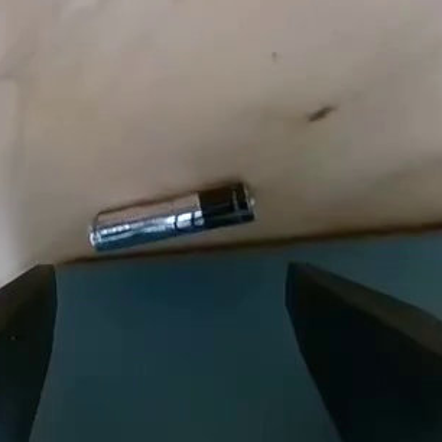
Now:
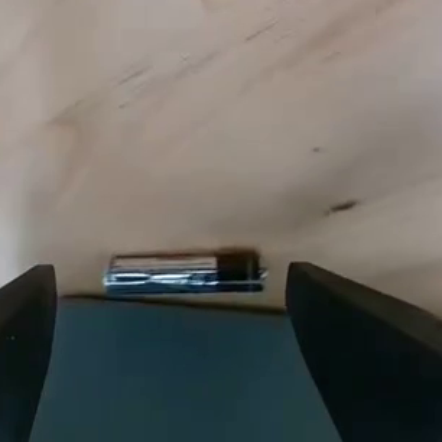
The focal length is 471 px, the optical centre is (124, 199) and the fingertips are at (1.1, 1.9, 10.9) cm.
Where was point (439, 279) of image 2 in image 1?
[439, 176]
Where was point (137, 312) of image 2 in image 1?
[129, 266]
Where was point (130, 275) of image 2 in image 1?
[116, 229]
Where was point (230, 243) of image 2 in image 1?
[210, 175]
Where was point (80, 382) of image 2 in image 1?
[85, 344]
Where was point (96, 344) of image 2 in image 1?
[95, 305]
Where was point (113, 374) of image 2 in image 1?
[117, 331]
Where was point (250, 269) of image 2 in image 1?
[235, 200]
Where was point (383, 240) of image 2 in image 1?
[372, 143]
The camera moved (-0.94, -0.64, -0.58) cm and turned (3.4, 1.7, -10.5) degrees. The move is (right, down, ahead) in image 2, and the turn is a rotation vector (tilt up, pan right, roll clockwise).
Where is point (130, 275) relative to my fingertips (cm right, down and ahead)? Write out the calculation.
In image 1: (116, 229)
Lens distortion: small
Corrected for the turn = (116, 229) rotated by (-3.4, -1.7, 10.5) degrees = (94, 254)
Disparity in x = 94 - 130 = -36 px
Pixels from centre = 94 - 124 = -30 px
Depth = (focal length * move right - pixels from centre * move ahead) / disparity = (471 * (-0.94) - (-30) * (-0.58)) / (-36) = (-442.74 - 17.4) / (-36) = -460.14 / (-36) = 12.8 cm
Right of the camera = (x - centre x) * depth / focal length = (130 - 124) * 12.8 / 471 = 0.2 cm
Down from the camera = (y - centre y) * depth / focal length = (275 - 199) * 12.8 / 471 = 2.1 cm
From the fingertips = (right, down, depth) - fingertips = (0.2, 2.1, 12.8) - (1.1, 1.9, 10.9) = (-0.9, 0.2, 1.9) cm
Is that point where the fingertips would close? no
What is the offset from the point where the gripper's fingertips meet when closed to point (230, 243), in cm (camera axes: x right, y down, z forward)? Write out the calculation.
In image 1: (210, 175)
Lens distortion: small
Corrected for the turn = (210, 175) rotated by (-3.4, -1.7, 10.5) degrees = (196, 218)
Disparity in x = 196 - 230 = -34 px
Pixels from centre = 196 - 124 = 72 px
Depth = (focal length * move right - pixels from centre * move ahead) / disparity = (471 * (-0.94) - 72 * (-0.58)) / (-34) = (-442.74 - (-41.76)) / (-34) = -400.98 / (-34) = 11.8 cm
Right of the camera = (x - centre x) * depth / focal length = (230 - 124) * 11.8 / 471 = 2.7 cm
Down from the camera = (y - centre y) * depth / focal length = (243 - 199) * 11.8 / 471 = 1.1 cm
From the fingertips = (right, down, depth) - fingertips = (2.7, 1.1, 11.8) - (1.1, 1.9, 10.9) = (1.6, -0.8, 0.9) cm
Is that point where the fingertips would close? maybe
